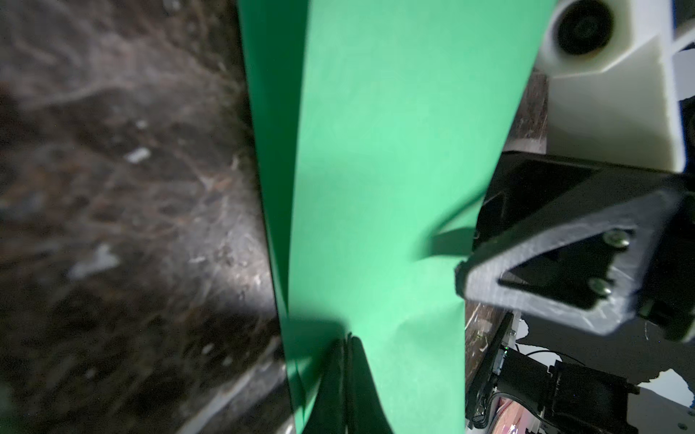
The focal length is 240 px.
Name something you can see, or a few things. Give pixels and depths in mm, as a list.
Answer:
- counter [113, 226]: 42 mm

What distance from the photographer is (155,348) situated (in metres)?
0.050

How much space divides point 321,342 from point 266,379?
19 mm

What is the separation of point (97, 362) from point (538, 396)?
1.502ft

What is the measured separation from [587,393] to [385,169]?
1.389ft

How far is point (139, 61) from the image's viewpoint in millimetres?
40

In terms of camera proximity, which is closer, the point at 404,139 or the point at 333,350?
the point at 404,139

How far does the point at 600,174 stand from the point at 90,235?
140 mm

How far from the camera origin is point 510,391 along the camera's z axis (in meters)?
0.340

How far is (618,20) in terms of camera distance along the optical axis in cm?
8.0

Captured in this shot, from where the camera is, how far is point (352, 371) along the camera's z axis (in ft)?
0.242

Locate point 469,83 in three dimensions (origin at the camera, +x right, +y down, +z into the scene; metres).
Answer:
(0.035, -0.032, 0.066)

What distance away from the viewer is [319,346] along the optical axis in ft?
0.266

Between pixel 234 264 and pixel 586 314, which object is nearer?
pixel 234 264

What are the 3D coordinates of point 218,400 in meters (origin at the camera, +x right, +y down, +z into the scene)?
(-0.031, 0.045, 0.061)

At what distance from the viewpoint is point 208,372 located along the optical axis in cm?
5.8

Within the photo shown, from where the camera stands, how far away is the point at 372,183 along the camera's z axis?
66 millimetres
